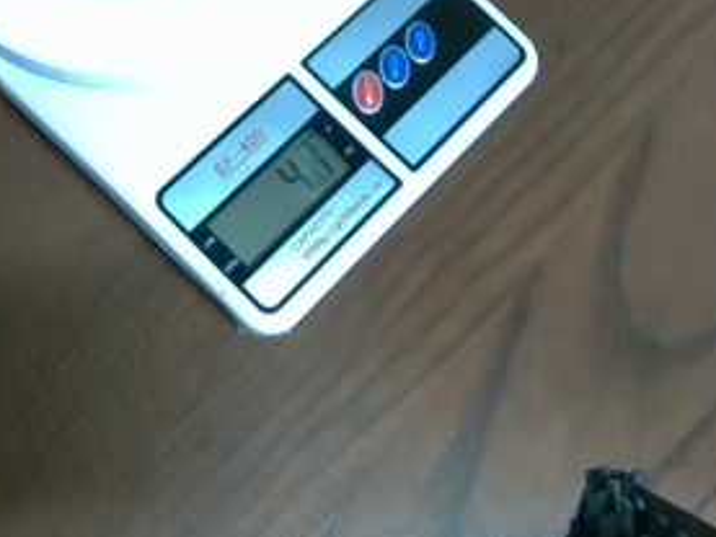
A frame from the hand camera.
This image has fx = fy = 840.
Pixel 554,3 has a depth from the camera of 35.1 cm.
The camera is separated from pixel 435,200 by 31.3 cm.
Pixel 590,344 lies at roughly 30.9 cm from the camera.
